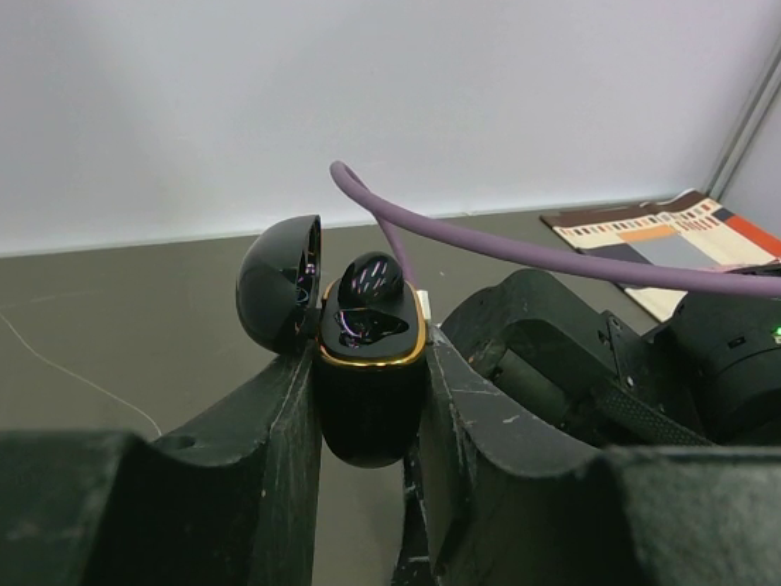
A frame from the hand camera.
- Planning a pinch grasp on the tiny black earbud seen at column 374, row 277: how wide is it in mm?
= 15
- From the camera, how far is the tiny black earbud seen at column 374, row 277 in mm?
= 132
